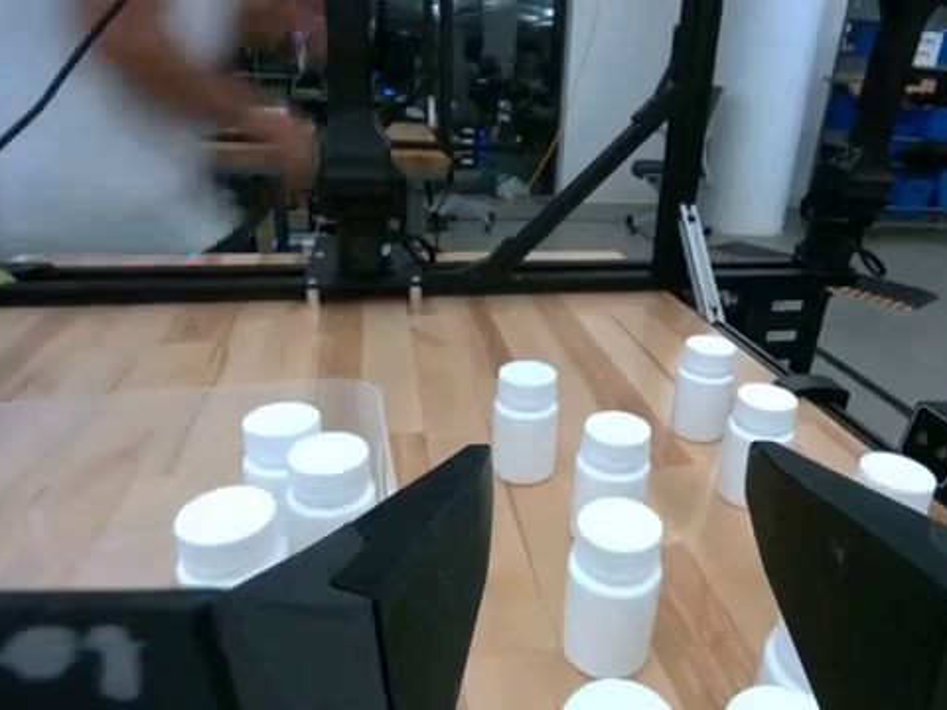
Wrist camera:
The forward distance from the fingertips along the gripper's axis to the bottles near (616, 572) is 4 inches.
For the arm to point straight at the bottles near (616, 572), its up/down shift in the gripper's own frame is 4 inches down.
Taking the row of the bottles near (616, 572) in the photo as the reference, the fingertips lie above it.
